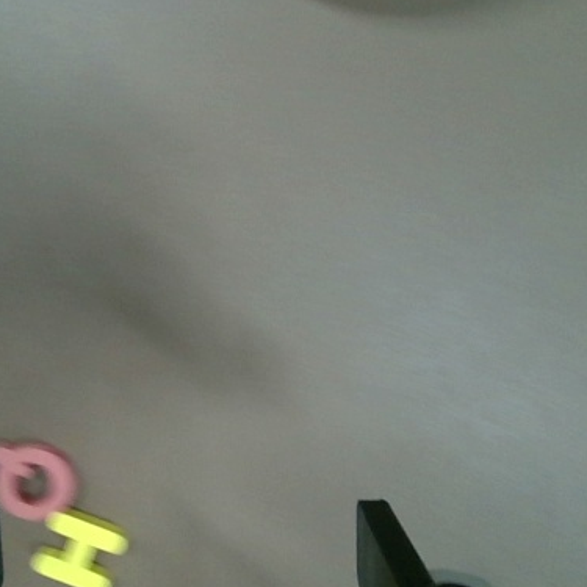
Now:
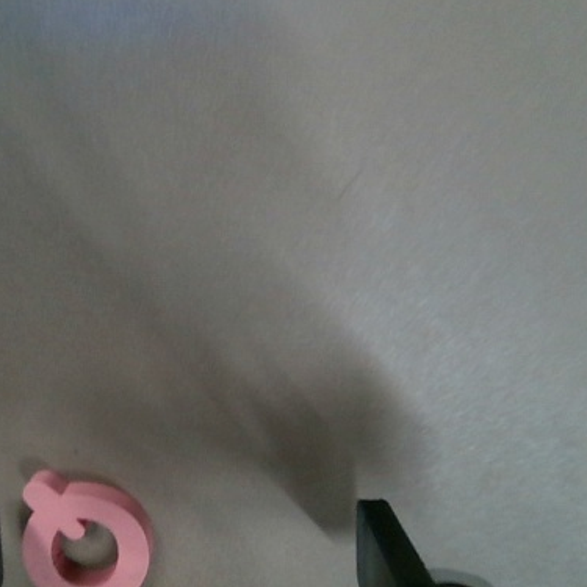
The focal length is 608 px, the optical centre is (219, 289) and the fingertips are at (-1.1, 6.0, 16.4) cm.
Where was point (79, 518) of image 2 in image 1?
[27, 464]
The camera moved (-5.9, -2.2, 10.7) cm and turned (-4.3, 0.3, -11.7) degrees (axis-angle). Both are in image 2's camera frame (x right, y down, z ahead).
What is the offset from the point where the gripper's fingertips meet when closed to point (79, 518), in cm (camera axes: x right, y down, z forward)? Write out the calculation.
In image 1: (27, 464)
Lens distortion: small
Without the rotation = (27, 464) rotated by (4.3, -0.3, 11.7) degrees = (0, 374)
Parallax in y = 374 - 518 = -144 px
Pixels from centre = 374 - 289 = 85 px
Depth = (focal length * move down - pixels from centre * move ahead) / parallax = (608 * (-2.2) - 85 * 10.7) / (-144) = (-1337.6 - 909.5) / (-144) = -2247.1 / (-144) = 15.6 cm
Right of the camera = (x - centre x) * depth / focal length = (79 - 219) * 15.6 / 608 = -3.6 cm
Down from the camera = (y - centre y) * depth / focal length = (518 - 289) * 15.6 / 608 = 5.9 cm
From the fingertips = (right, down, depth) - fingertips = (-3.6, 5.9, 15.6) - (-1.1, 6.0, 16.4) = (-2.5, -0.1, -0.8) cm
Between the fingers? maybe
